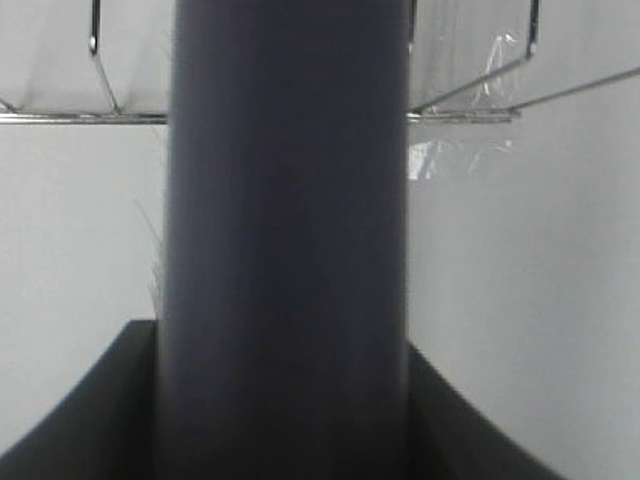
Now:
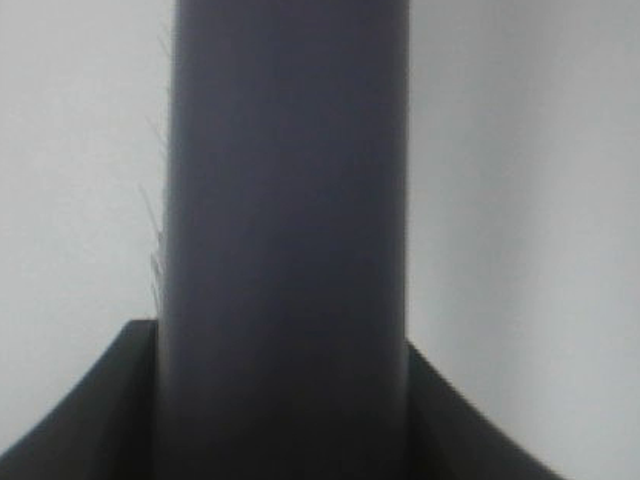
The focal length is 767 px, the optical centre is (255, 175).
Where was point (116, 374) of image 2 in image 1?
on the gripper
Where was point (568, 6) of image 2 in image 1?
hidden
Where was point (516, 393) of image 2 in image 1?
out of view
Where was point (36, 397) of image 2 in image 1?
out of view
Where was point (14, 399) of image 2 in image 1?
out of view
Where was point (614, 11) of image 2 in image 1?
hidden
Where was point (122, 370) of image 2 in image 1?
on the gripper
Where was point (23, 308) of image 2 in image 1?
out of view
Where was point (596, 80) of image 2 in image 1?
out of view
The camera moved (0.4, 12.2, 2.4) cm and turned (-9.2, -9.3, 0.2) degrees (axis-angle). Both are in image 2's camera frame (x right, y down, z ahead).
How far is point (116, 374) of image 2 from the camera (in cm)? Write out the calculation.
In image 1: it moves with the camera, so can't triangulate
Depth by eye ≈ 9.6 cm
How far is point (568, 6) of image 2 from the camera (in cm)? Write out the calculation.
In image 1: hidden, so can't triangulate
Depth by eye ≈ 27.2 cm
